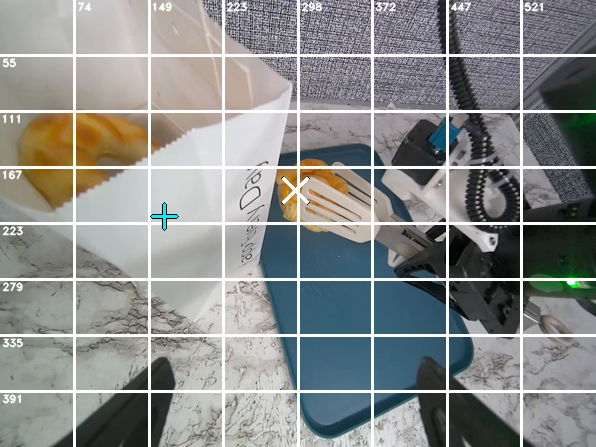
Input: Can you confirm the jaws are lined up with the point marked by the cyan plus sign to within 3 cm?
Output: no
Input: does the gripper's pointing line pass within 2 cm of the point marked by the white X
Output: yes
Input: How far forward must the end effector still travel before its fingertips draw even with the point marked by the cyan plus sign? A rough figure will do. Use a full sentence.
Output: In the pointing direction, the distance still to close between the jaws and the point marked by the cyan plus sign is 5 cm.
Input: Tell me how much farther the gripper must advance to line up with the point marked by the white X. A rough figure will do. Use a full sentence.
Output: The forward distance from the fingertips along the gripper's axis to the point marked by the white X is 20 cm.
